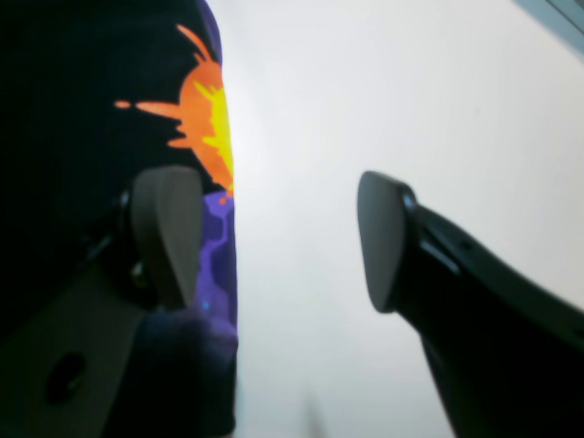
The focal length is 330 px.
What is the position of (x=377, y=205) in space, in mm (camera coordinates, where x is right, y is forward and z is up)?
(24, 97, 4)

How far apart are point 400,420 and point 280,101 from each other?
227 mm

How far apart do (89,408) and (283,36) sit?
0.911ft

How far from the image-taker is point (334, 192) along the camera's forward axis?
23.9 centimetres

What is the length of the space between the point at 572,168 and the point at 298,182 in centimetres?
28.2

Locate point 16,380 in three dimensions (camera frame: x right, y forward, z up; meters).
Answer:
(-0.043, 0.049, -0.025)

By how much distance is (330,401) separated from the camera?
0.196 meters

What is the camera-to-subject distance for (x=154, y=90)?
189 mm

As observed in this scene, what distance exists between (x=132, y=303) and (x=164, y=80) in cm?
15.8

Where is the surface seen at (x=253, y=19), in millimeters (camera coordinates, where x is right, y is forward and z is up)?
(-31, 266, 160)

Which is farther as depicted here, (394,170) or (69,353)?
(394,170)

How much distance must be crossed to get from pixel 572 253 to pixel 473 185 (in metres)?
0.107

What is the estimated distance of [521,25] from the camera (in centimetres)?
37.8

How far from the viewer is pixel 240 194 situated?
21.7 cm

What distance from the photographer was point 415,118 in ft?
0.938

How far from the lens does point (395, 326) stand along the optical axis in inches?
8.73

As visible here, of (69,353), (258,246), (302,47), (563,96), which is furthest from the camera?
(563,96)

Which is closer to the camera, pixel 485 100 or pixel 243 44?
pixel 243 44

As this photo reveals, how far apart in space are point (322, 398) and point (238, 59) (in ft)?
0.782

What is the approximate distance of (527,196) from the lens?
0.299 meters

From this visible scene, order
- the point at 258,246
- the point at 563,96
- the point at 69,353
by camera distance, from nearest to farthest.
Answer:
the point at 69,353 → the point at 258,246 → the point at 563,96

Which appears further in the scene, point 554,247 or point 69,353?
point 554,247

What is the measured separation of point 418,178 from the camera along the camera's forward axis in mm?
267
